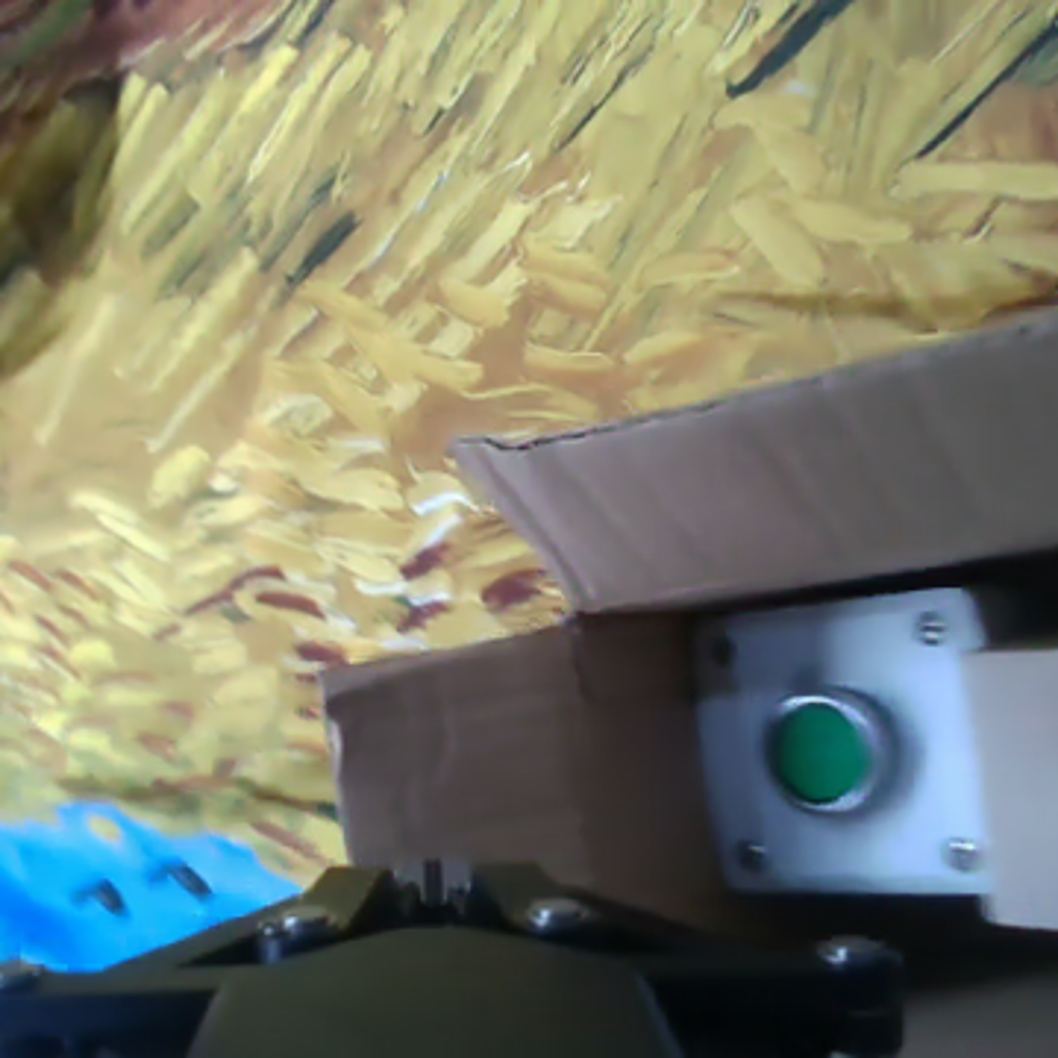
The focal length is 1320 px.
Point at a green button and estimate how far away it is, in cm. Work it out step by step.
Pixel: (827, 762)
Endpoints: (793, 709), (843, 796)
Apparent span = sqrt((843 - 793)^2 + (796 - 709)^2) = 100 px
Real span ≈ 2.2 cm
Distance = focal length * real span / apparent span = 1320 * 2.2 / 100 = 29.0 cm
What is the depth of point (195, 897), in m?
0.53
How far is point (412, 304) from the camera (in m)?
0.48
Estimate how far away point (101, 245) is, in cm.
57.0
